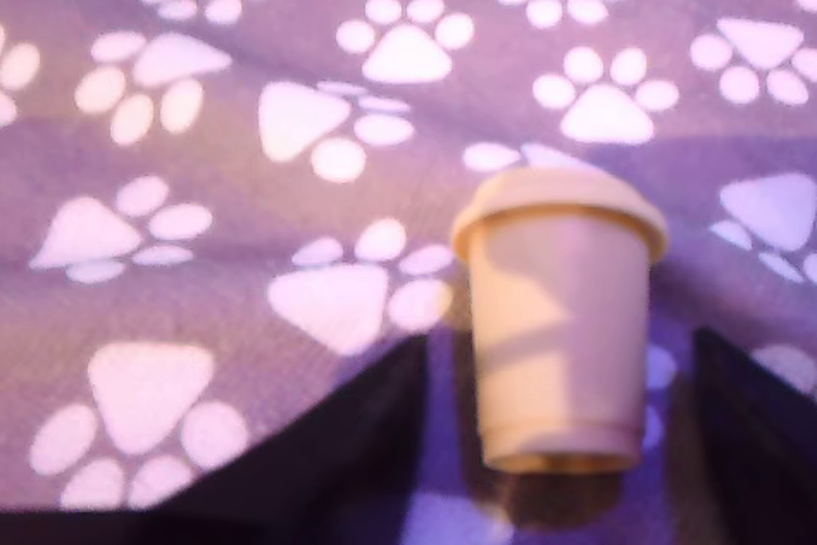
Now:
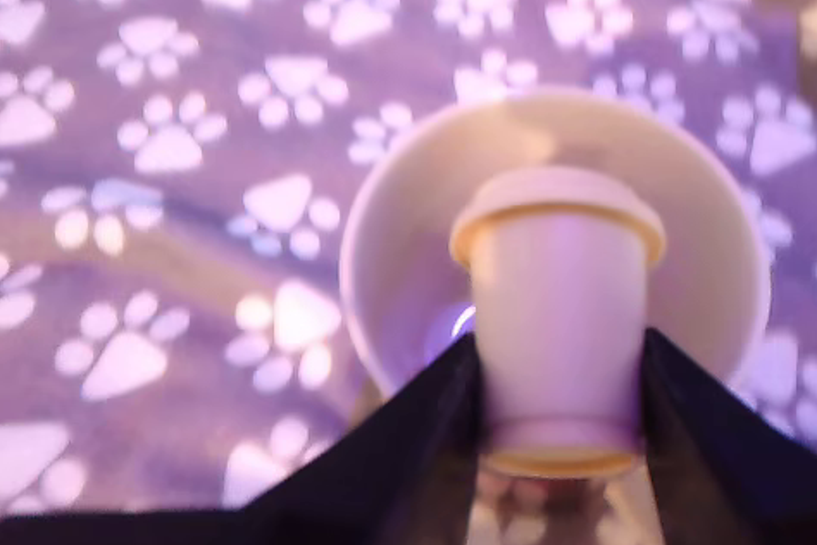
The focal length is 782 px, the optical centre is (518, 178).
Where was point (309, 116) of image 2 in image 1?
[787, 95]
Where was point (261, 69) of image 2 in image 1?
[715, 31]
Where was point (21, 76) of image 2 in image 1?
[404, 3]
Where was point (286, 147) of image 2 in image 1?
[768, 132]
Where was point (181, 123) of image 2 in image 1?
[617, 85]
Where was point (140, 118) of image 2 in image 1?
[561, 73]
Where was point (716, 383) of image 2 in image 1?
on the gripper
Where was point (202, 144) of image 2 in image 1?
[649, 112]
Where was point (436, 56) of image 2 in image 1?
out of view
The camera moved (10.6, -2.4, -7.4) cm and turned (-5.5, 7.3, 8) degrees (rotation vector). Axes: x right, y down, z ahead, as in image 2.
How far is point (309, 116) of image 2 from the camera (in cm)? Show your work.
Same point in image 1: (787, 95)
Lens distortion: small
Corrected for the turn = (787, 95) rotated by (5.5, -7.3, -8) degrees = (665, -7)
Disparity in x = 665 − 309 = 356 px
Pixels from centre = 665 − 518 = 147 px
Depth = (focal length × move right − pixels from centre × move ahead) / disparity = (782 × 10.6 − 147 × (-7.4)) / 356 = (8289.2 − (-1087.8)) / 356 = 9377 / 356 = 26.3 cm
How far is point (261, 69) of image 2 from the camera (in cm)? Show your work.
Same point in image 1: (715, 31)
Lens distortion: small
Corrected for the turn = (715, 31) rotated by (5.5, -7.3, -8) degrees = (588, -63)
Disparity in x = 588 − 261 = 327 px
Pixels from centre = 588 − 518 = 70 px
Depth = (focal length × move right − pixels from centre × move ahead) / disparity = (782 × 10.6 − 70 × (-7.4)) / 327 = (8289.2 − (-518)) / 327 = 8807.2 / 327 = 26.9 cm
